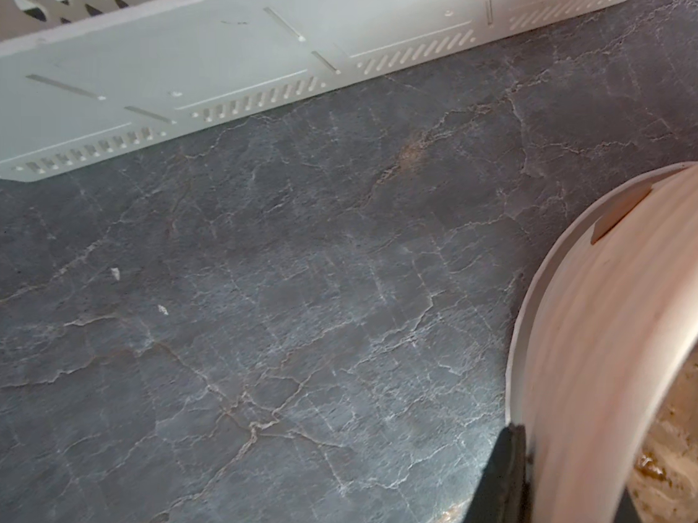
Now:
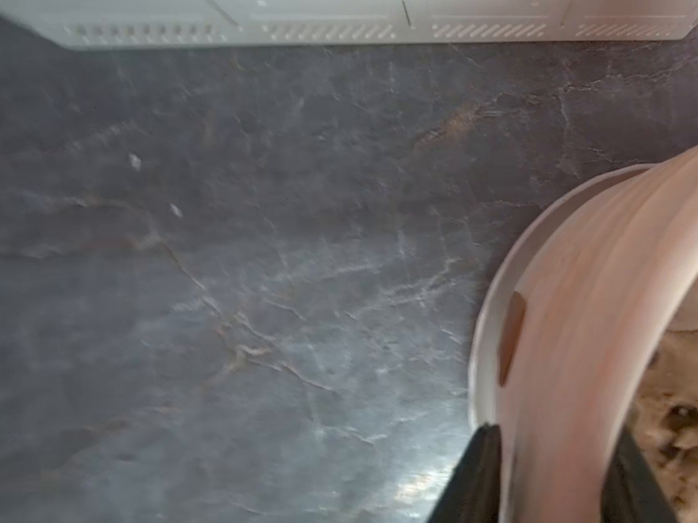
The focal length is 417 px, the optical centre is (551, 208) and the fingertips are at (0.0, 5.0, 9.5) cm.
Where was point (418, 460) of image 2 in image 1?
[443, 497]
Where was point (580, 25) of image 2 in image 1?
[510, 18]
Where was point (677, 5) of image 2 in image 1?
out of view
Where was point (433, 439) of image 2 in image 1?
[453, 474]
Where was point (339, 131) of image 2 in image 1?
[295, 194]
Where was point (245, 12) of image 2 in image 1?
[168, 106]
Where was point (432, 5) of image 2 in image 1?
[345, 47]
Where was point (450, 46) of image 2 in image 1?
[385, 78]
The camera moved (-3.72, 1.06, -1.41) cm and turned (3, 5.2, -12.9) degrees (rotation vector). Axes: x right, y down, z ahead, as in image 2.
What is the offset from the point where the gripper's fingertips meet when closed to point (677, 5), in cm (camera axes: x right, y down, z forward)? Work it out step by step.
Match in image 1: out of view, so can't triangulate
Estimated depth ≈ 22.1 cm
Right of the camera ≈ 6.7 cm
Down from the camera ≈ -10.1 cm
Offset = (right, down, depth) - fingertips = (6.7, -10.1, 22.1) - (0.0, 5.0, 9.5) = (6.7, -15.1, 12.6) cm
Would the fingertips close on that exact spot? no
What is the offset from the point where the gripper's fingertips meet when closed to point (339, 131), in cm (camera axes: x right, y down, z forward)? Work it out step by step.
Match in image 1: (295, 194)
Lens distortion: small
Corrected for the turn = (295, 194) rotated by (-3, -5.2, 12.9) degrees = (249, 151)
Shift in x = 249 - 339 = -90 px
Pixels from centre = 249 - 551 = -302 px
Depth = (focal length × move right - pixels from centre × move ahead) / shift = (417 × (-3.72) - (-302) × (-1.41)) / (-90) = (-1551.24 - 425.82) / (-90) = -1977.06 / (-90) = 22.0 cm
Right of the camera ≈ -11.2 cm
Down from the camera ≈ -3.8 cm
Offset = (right, down, depth) - fingertips = (-11.2, -3.8, 22.0) - (0.0, 5.0, 9.5) = (-11.2, -8.8, 12.5) cm
Would the fingertips close on that exact spot? no
